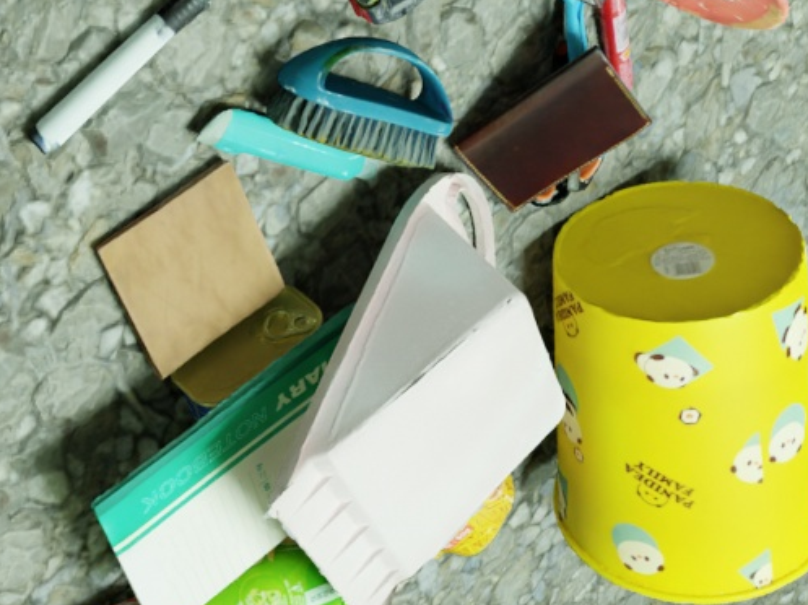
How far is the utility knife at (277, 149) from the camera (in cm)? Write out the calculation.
Edge pixels: (204, 126), (380, 166)
Actual size across the view: about 11.4 cm
Apparent size = sqrt((380 - 204)^2 + (166 - 126)^2) = 180 px
Focal length: about 1490 px
Depth = focal length * actual size / apparent size = 1490 * 11.4 / 180 = 94.4 cm
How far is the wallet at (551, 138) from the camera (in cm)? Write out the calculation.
Edge pixels: (481, 181), (625, 84)
Actual size across the view: about 12.2 cm
Apparent size = sqrt((625 - 481)^2 + (181 - 84)^2) = 174 px
Depth = focal length * actual size / apparent size = 1490 * 12.2 / 174 = 104.5 cm
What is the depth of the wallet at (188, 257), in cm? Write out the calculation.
Edge pixels: (124, 313), (257, 222)
Actual size across the view: about 9.9 cm
Apparent size = sqrt((257 - 124)^2 + (313 - 222)^2) = 161 px
Depth = focal length * actual size / apparent size = 1490 * 9.9 / 161 = 91.6 cm
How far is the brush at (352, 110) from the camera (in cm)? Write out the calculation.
Edge pixels: (278, 72), (454, 125)
Actual size across the view: about 11.4 cm
Apparent size = sqrt((454 - 278)^2 + (125 - 72)^2) = 184 px
Depth = focal length * actual size / apparent size = 1490 * 11.4 / 184 = 92.3 cm
